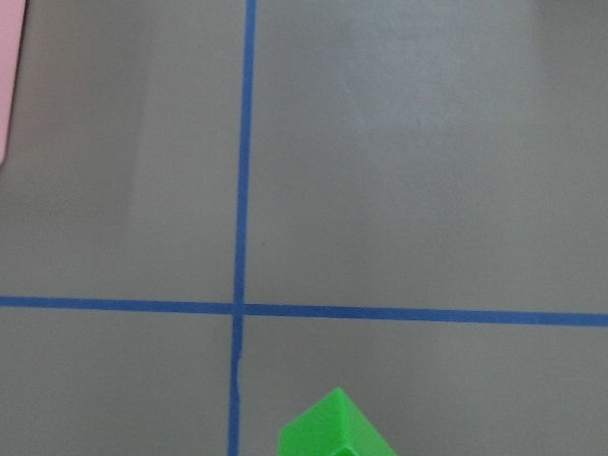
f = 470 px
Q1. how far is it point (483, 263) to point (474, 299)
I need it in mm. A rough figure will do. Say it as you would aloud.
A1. Thirty millimetres

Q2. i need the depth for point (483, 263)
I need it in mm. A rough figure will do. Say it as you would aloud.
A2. Three hundred eighty-nine millimetres

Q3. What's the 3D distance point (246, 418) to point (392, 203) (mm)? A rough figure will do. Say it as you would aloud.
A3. Two hundred twenty-three millimetres

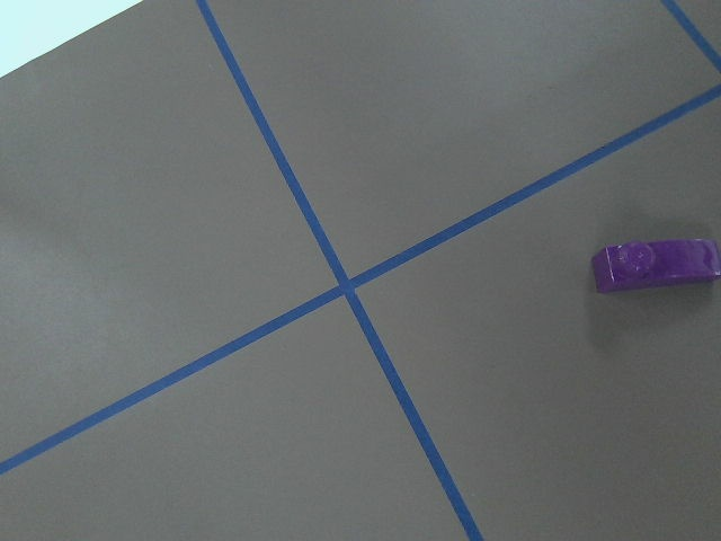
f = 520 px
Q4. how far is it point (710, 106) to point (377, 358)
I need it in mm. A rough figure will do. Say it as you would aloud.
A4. Three hundred eighty millimetres

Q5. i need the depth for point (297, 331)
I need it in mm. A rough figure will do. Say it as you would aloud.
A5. Four hundred seventy-two millimetres

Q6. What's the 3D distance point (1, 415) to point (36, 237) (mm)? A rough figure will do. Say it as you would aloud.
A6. One hundred seventy-four millimetres

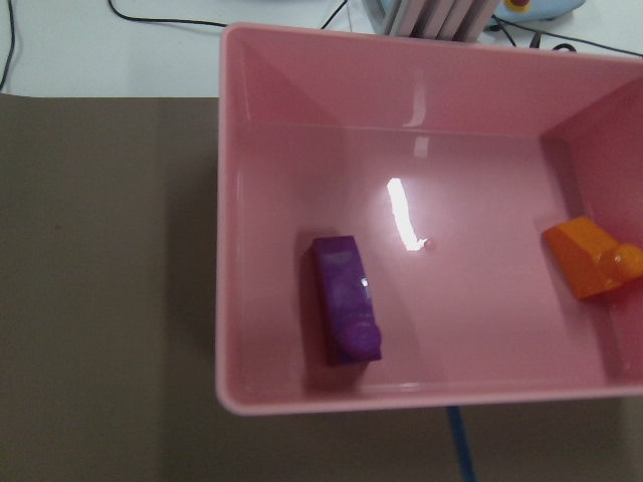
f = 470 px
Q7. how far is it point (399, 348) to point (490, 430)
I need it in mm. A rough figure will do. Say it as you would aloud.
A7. Eighty-seven millimetres

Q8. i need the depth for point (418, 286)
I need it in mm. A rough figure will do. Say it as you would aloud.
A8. Three hundred fifty-four millimetres

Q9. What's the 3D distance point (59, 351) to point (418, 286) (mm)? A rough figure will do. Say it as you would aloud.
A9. Two hundred fifty-eight millimetres

